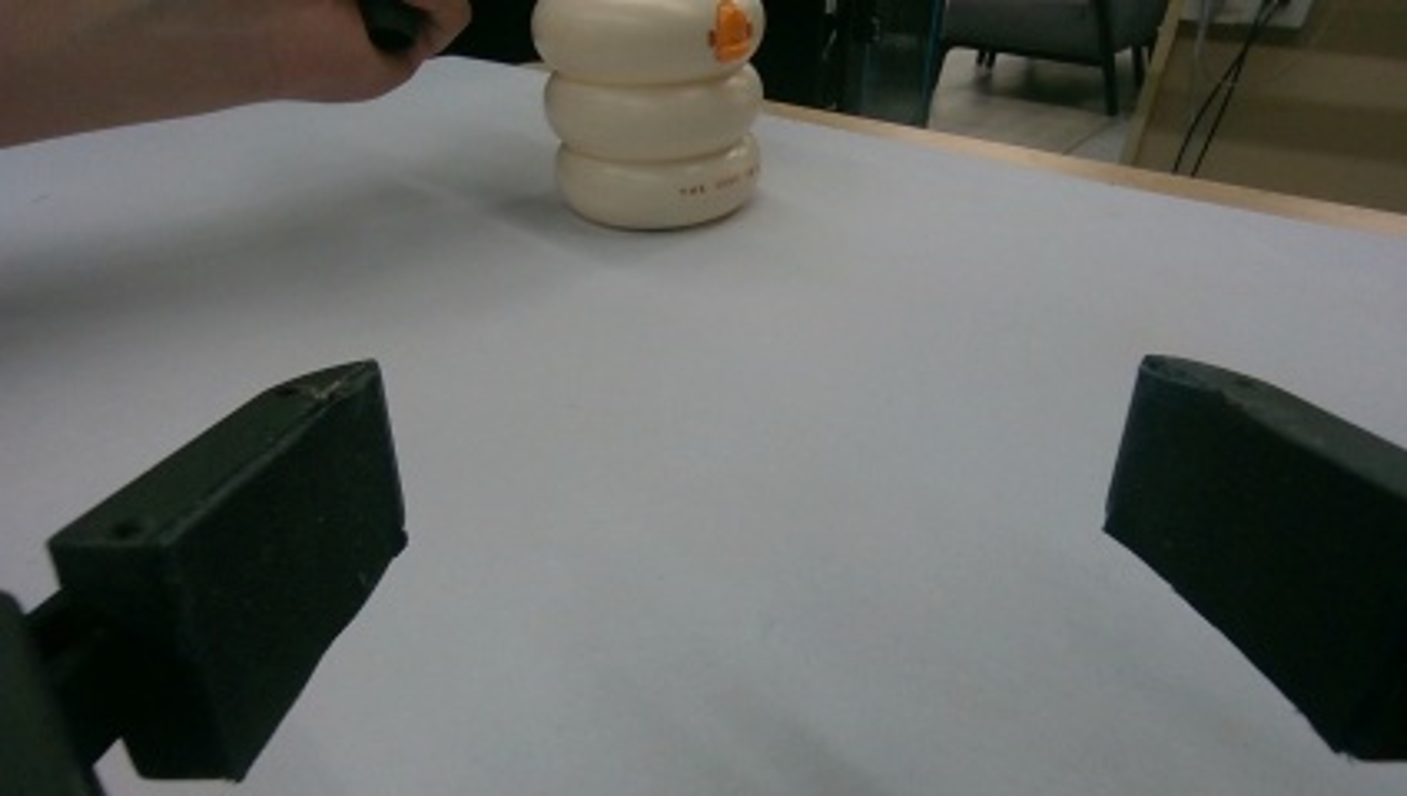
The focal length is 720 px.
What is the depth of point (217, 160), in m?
0.450
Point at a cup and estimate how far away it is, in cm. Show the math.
Pixel: (655, 111)
Opposite edges: (545, 114), (754, 114)
Apparent size = 754 − 545 = 209 px
Physical size ≈ 9.5 cm
Distance = focal length × physical size / apparent size = 720 × 9.5 / 209 = 32.7 cm
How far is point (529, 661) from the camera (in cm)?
15.8
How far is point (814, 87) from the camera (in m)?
1.548
